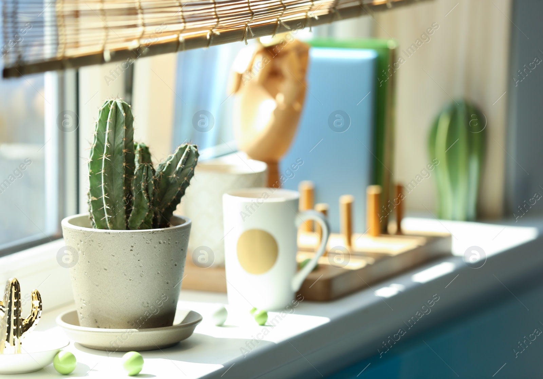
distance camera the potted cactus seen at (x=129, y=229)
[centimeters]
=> I'd estimate 83.2 cm.
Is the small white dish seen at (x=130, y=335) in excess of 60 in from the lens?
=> no
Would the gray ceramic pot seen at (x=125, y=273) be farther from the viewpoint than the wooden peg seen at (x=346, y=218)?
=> no
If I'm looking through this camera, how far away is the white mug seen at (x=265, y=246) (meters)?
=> 0.937 m, roughly.
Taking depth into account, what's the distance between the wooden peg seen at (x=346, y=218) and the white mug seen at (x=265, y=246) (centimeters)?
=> roughly 23.5 cm
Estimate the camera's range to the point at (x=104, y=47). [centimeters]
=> Roughly 86.7 cm.
